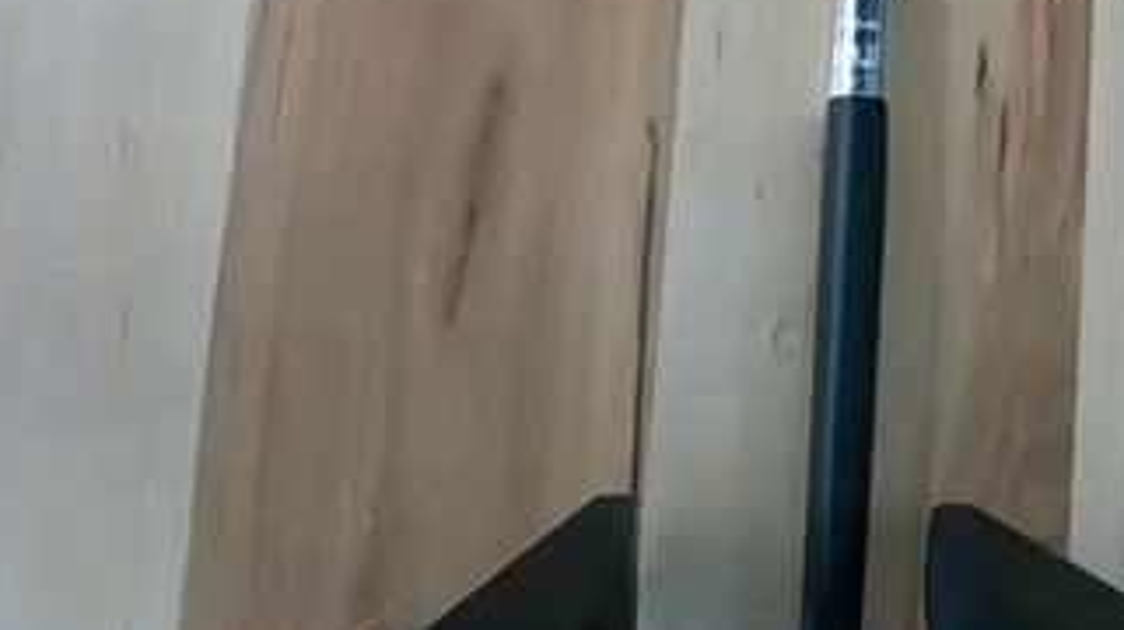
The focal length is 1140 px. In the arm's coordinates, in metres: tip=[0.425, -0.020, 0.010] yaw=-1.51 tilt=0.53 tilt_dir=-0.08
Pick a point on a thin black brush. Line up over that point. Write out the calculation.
Thin black brush: pixel (831, 390)
Going straight down, the gripper lands at: (805, 559)
Gap right in the image ≈ 0.003 m
Gap up in the image ≈ 0.017 m
Image right, in the arm's axes = (cos(yaw), sin(yaw)) = (cos(-1.51), sin(-1.51)) = (0.061, -0.998)
Image up, in the arm's axes = (-sin(yaw), cos(yaw)) = (0.998, 0.061)
Move = gap right × image right + gap up × image up = 0.003 × (0.061, -0.998) + 0.017 × (0.998, 0.061) = (0.017, -0.002) m
New position = tip + move = (0.425, -0.020) + (0.017, -0.002) = (0.442, -0.022) m
Distance to move = √(0.017² + (-0.002)²) = 0.017 m
Lined up before moving (within 0.02 m)? 0.017 < 0.02, so yes
